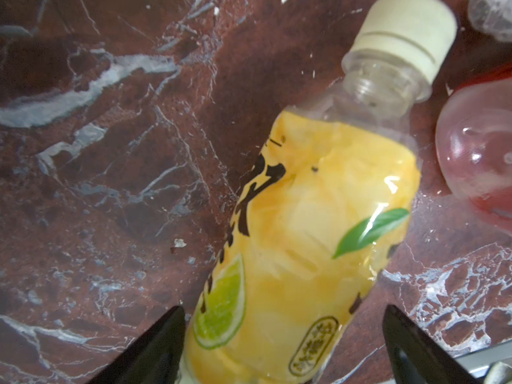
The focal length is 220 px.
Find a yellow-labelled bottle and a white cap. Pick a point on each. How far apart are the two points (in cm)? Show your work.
Yellow-labelled bottle: pixel (318, 226), depth: about 6.1 cm
White cap: pixel (409, 29), depth: about 6.6 cm
Gap in the image plane: about 6.2 cm
Depth gap = 6.6 - 6.1 = 0.5 cm
Total distance = sqrt(gap in the image plane^2 + depth gap^2) = sqrt(6.2^2 + 0.5^2) = 6.2 cm
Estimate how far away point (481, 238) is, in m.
0.14
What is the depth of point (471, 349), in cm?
16.8
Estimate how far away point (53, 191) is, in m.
0.11
